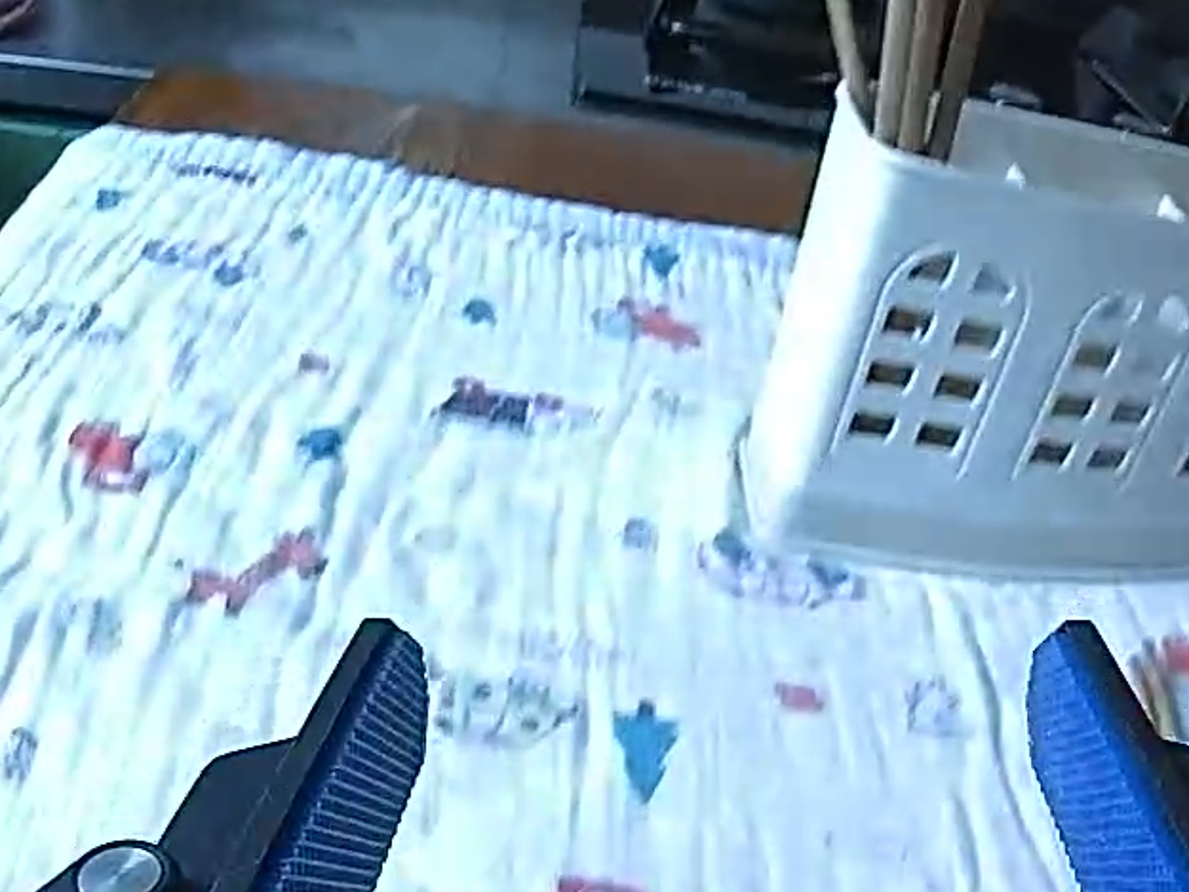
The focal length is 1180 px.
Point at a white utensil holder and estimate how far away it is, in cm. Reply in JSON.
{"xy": [1026, 362], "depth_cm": 35.5}
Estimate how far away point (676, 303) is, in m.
0.508
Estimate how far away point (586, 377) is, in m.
0.450
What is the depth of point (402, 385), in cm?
41.8
